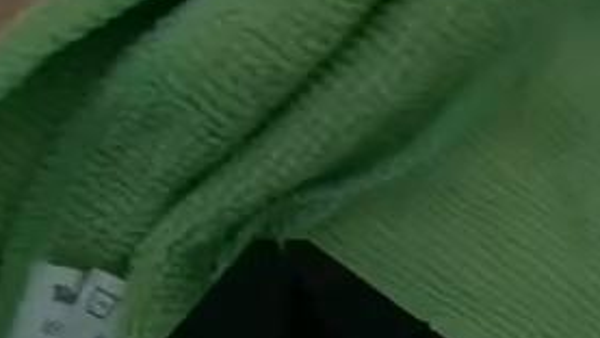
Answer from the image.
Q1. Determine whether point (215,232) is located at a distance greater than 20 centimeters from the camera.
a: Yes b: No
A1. b

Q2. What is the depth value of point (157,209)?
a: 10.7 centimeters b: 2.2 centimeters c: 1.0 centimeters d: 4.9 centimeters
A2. a

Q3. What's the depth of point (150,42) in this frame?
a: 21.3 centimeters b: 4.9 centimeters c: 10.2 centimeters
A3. c

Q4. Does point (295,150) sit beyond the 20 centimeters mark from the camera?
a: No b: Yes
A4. a

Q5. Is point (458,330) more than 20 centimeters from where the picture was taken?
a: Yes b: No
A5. b

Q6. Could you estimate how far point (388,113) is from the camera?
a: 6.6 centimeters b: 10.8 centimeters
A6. b

